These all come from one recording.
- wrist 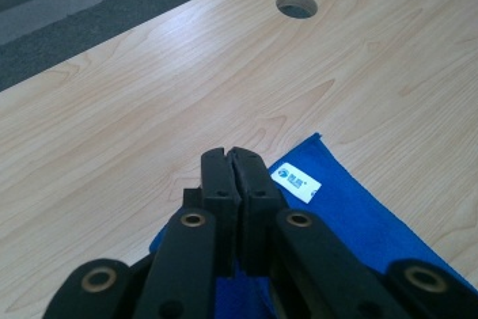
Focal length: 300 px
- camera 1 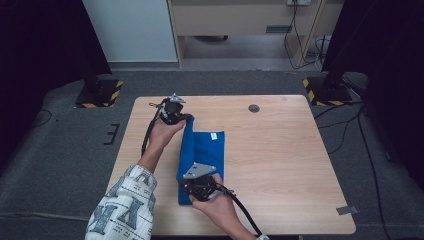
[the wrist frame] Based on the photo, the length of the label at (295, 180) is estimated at three centimetres.
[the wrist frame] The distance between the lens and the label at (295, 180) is twenty-three centimetres.
